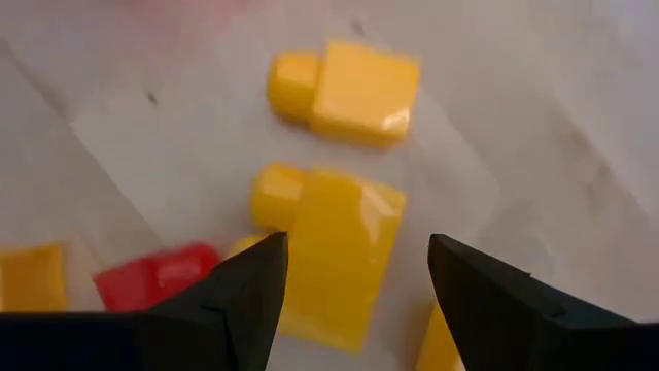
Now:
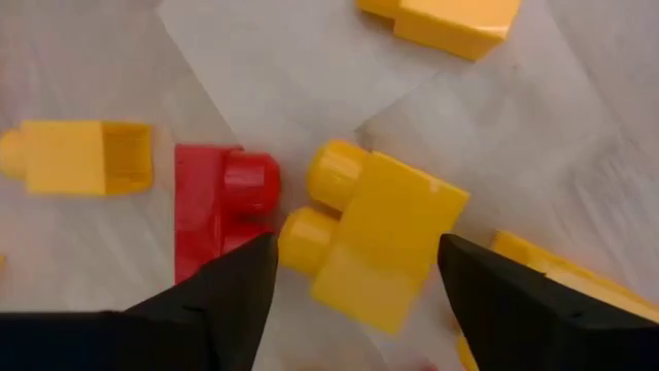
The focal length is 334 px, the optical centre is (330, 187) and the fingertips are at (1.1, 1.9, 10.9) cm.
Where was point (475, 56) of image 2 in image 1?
[384, 149]
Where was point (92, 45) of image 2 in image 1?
out of view
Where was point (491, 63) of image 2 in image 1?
[399, 150]
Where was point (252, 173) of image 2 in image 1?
[185, 265]
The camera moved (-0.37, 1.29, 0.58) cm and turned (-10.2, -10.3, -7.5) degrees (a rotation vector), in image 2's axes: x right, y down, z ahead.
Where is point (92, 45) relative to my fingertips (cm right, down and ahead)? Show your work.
Match in image 1: out of view, so can't triangulate
Depth by eye ≈ 15.8 cm
Right of the camera ≈ -11.5 cm
Down from the camera ≈ -6.8 cm
Offset = (right, down, depth) − fingertips = (-11.5, -6.8, 15.8) − (1.1, 1.9, 10.9) = (-12.6, -8.7, 4.9) cm
Would closing now pinch that exact spot? no
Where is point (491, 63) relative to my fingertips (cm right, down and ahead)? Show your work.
Match in image 1: (399, 150)
Lens distortion: small
Without the rotation = (399, 150) rotated by (10.2, 10.3, 7.5) degrees = (477, 98)
Disparity in y = 98 − 63 = 35 px
Pixels from centre = 98 − 187 = -89 px
Depth = (focal length × move down − pixels from centre × move ahead) ÷ disparity = (334 × 1.29 − (-89) × 0.58) ÷ 35 = (430.86 − (-51.62)) ÷ 35 = 482.48 ÷ 35 = 13.8 cm
Right of the camera = (x − centre x) × depth ÷ focal length = (491 − 330) × 13.8 ÷ 334 = 6.7 cm
Down from the camera = (y − centre y) × depth ÷ focal length = (63 − 187) × 13.8 ÷ 334 = -5.1 cm
Offset = (right, down, depth) − fingertips = (6.7, -5.1, 13.8) − (1.1, 1.9, 10.9) = (5.6, -7.0, 2.9) cm
Would closing now pinch that exact spot? no
